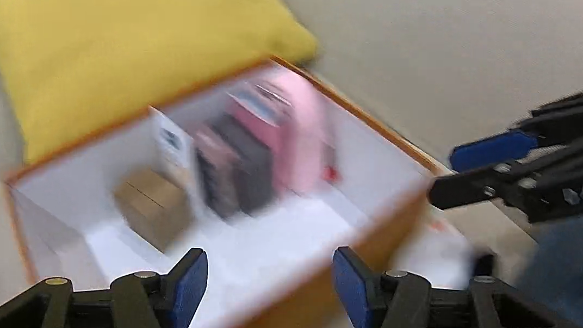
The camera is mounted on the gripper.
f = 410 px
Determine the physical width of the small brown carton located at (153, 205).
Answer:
Best guess: 7.2 cm.
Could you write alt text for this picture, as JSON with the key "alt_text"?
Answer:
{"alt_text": "Blurry view of a white-lined container holding a small brown block and pink and dark items, with a yellow cushion behind it and black and blue gripper fingers in front."}
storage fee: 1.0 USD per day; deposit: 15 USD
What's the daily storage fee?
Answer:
1.0 USD
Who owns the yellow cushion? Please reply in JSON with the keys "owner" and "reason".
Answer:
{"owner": null, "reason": "The photo can't show who owns the cushion."}
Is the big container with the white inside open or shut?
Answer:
Open
